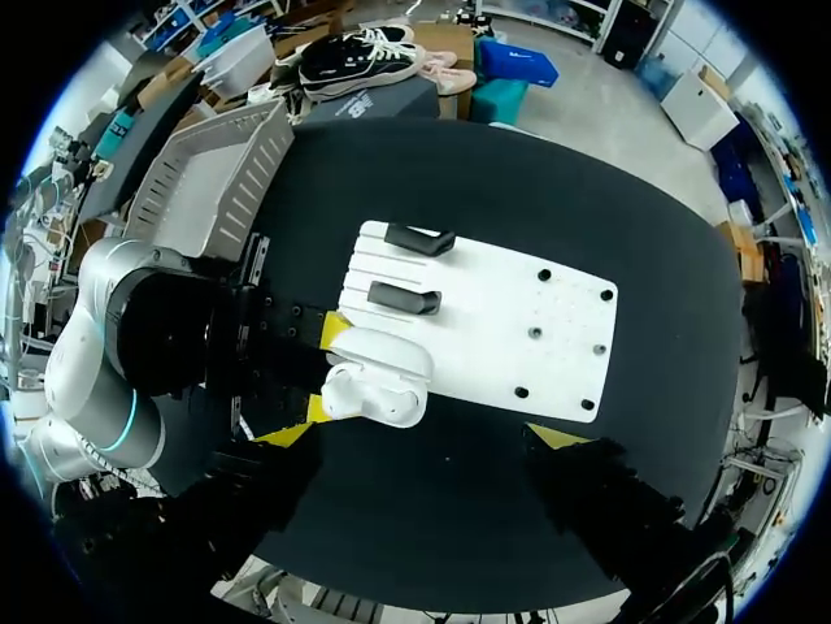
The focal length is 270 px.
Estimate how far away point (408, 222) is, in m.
0.286
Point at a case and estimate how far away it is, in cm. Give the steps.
Location: (378, 382)
Opposite edges: (330, 370), (426, 386)
Apparent size = √((426 - 330)² + (386 - 370)²) = 97 px
Real size ≈ 4.6 cm
Distance from the camera = focal length · real size / apparent size = 270 · 4.6 / 97 = 12.8 cm
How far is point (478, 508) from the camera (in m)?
0.256
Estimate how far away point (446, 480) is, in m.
0.261
